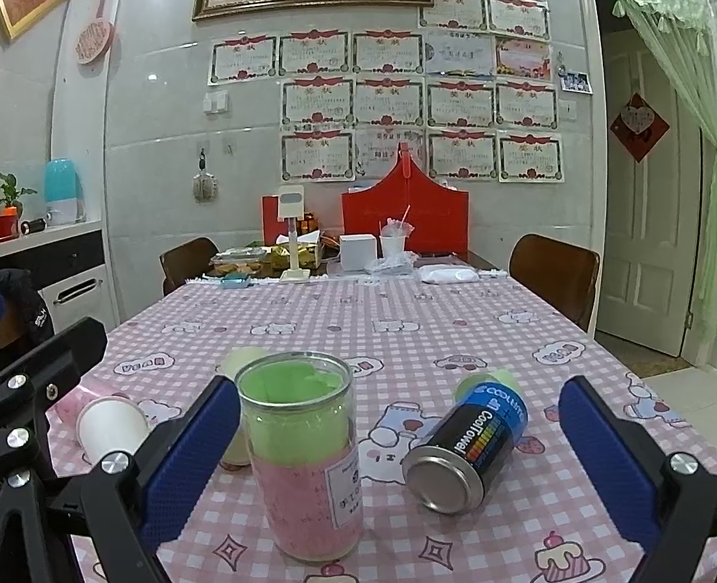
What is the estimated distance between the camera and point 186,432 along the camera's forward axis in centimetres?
8.8

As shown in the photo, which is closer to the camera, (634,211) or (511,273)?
(511,273)

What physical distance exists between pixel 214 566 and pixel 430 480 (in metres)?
0.17

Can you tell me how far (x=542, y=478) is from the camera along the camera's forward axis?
0.29 m

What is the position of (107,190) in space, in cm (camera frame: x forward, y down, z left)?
(145.8, -41.2, 110.6)

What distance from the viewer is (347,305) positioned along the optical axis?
0.79 metres

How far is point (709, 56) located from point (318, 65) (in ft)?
6.39

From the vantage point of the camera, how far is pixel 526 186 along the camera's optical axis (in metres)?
1.42

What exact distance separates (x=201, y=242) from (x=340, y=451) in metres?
1.20

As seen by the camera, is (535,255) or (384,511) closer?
(384,511)

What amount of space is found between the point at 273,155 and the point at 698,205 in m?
2.14

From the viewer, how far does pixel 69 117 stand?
1.33m

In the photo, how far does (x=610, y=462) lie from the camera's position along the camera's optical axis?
75 mm

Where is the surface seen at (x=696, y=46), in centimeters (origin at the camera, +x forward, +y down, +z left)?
(114.4, -119.3, -163.6)

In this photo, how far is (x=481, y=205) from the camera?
4.754ft

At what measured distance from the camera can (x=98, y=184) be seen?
1.43 meters

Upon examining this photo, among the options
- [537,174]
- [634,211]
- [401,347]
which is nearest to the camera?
[401,347]

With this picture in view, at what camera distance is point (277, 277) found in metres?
1.04

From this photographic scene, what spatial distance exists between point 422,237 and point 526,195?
51.0 cm

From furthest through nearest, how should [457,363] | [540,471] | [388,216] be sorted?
1. [388,216]
2. [457,363]
3. [540,471]

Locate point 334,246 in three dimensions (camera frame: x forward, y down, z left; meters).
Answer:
(1.318, -0.149, 0.081)

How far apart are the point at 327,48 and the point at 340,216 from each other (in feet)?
2.14

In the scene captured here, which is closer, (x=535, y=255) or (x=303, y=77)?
(x=535, y=255)
